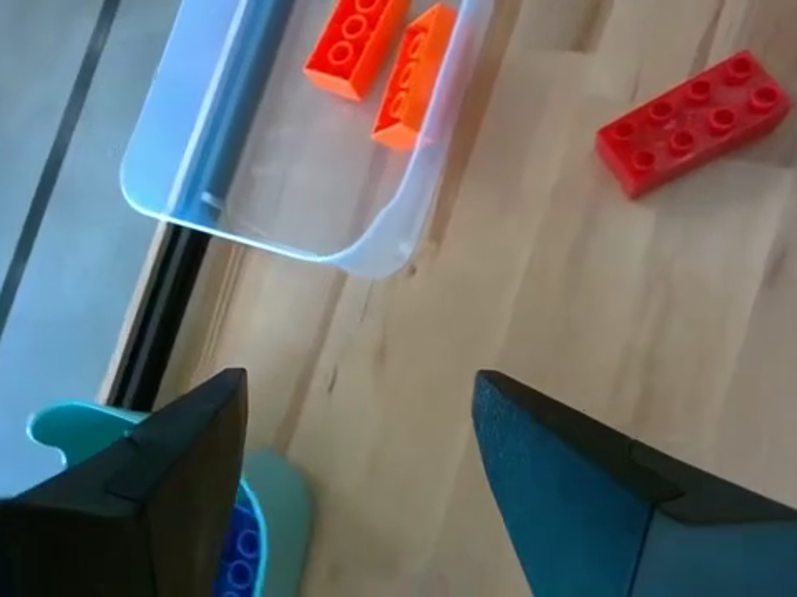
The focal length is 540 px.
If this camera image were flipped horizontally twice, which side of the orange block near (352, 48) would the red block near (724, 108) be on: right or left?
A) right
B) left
A
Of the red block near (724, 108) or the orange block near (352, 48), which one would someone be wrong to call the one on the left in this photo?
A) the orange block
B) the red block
B
